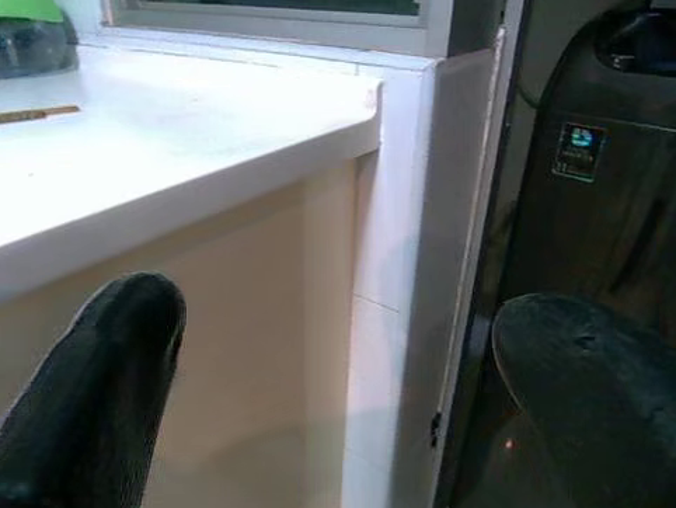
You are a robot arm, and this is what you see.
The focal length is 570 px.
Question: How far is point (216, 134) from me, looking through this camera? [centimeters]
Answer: About 49.6 centimeters

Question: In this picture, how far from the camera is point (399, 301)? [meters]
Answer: About 0.637 meters

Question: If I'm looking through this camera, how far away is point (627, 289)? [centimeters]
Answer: About 63.3 centimeters

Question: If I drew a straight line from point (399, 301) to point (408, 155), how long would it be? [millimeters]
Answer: About 165 millimeters

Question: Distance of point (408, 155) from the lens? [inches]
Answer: About 22.2 inches

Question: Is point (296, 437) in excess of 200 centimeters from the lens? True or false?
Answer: False

